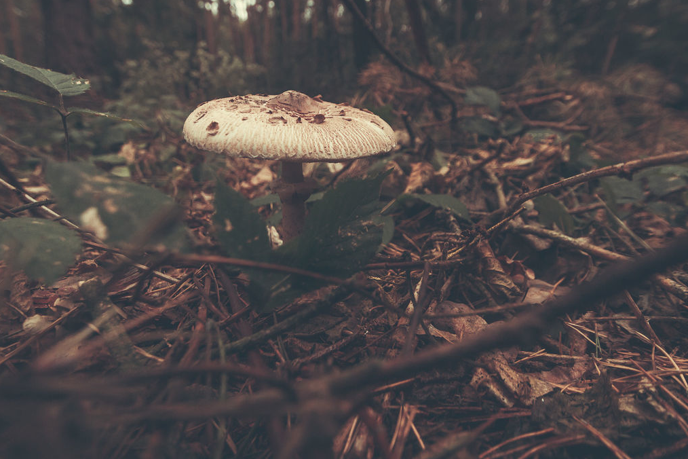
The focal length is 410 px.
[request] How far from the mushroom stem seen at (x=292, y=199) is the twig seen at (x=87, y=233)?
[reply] about 15.6 centimetres
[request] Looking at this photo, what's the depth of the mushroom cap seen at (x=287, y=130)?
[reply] about 27.2 centimetres
